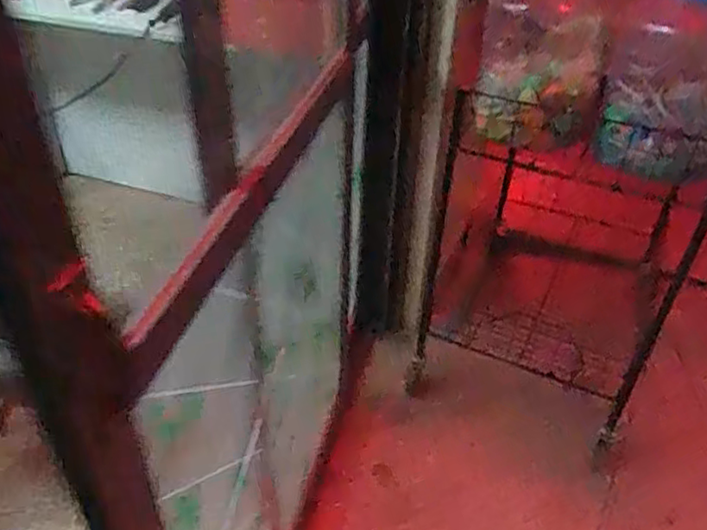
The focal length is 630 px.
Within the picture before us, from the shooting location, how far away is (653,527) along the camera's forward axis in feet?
4.64

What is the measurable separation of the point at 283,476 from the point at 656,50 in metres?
1.01

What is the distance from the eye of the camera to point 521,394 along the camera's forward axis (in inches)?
62.20

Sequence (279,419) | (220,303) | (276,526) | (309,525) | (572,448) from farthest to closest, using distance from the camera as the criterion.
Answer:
(572,448)
(309,525)
(276,526)
(279,419)
(220,303)

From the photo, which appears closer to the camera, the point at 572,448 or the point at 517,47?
the point at 517,47

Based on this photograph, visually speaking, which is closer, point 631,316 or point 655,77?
point 655,77

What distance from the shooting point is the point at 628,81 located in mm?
1179

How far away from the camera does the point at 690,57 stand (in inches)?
46.37

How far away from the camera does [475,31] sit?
1.39m

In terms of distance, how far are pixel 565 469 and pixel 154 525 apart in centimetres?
116.2

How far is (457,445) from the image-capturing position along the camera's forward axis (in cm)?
153.8

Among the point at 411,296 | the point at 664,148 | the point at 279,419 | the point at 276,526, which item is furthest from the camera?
the point at 411,296

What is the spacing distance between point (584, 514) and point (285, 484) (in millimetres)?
740

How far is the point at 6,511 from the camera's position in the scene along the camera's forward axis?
134.9 centimetres

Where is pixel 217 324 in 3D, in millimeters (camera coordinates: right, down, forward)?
(-147, 64, 680)

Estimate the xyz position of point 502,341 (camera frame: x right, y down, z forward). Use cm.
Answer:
(37.7, 19.4, 161.3)

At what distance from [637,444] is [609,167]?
0.75m

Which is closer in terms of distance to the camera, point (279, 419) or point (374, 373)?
point (279, 419)

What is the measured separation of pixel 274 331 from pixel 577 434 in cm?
93.0

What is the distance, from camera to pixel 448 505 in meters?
1.43

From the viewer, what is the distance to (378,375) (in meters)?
1.62

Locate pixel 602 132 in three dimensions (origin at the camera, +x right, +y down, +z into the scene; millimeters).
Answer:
(473, -252, 1218)

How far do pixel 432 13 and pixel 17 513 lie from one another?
4.460 feet
